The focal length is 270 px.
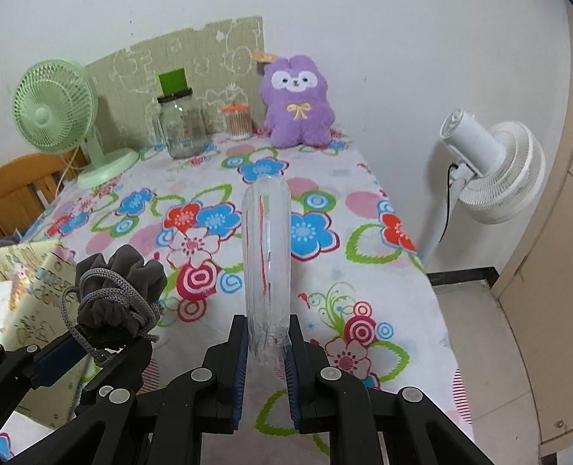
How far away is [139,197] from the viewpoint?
404 millimetres

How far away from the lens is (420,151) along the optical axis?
66.3 cm

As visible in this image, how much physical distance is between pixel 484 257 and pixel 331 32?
43.70 inches

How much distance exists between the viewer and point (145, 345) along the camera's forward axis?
12.0 centimetres

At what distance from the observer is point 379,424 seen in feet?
0.203

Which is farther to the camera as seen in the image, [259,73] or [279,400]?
[259,73]

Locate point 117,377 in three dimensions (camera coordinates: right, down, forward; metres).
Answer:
(-0.072, 0.062, 0.085)

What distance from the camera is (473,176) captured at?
0.525 meters

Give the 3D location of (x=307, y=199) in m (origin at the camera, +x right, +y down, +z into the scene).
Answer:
(0.029, -0.044, 0.357)

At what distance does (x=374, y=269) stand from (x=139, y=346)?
22.1 cm

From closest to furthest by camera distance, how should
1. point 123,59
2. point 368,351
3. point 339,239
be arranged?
point 368,351 < point 339,239 < point 123,59

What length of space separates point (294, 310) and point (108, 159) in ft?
1.960

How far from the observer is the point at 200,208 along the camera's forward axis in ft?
1.173

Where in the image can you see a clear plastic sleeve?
[266, 254]

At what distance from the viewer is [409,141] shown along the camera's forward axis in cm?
64.7

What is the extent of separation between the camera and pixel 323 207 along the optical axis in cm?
34.1

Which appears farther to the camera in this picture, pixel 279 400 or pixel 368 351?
pixel 368 351

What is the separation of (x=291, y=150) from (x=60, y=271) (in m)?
0.429
